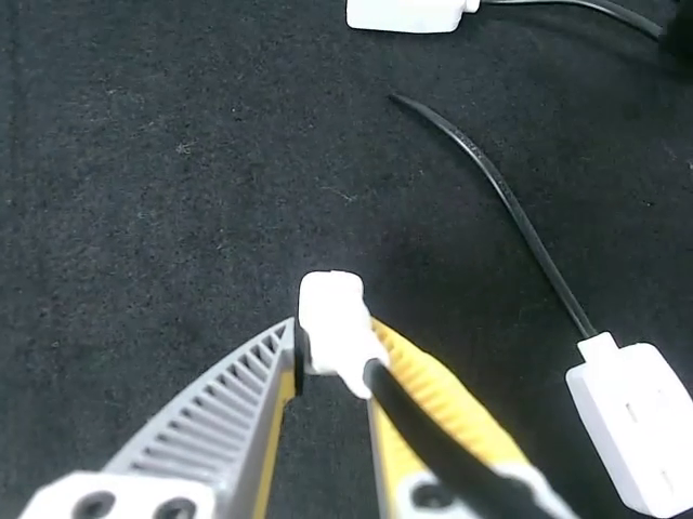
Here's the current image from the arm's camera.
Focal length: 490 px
I'd like to know which is nearer the camera: point (353, 167) or the white outlet socket @ (637, 418).
Answer: the white outlet socket @ (637, 418)
Under 100 millimeters from the camera, point (145, 65)? Write 1 for yes and 0 for no.
Answer: 0
What distance is the white two-prong plug @ (331, 322) from the camera at?
Answer: 120 millimeters
What depth does the camera see point (332, 144) at?
Answer: 203 millimeters
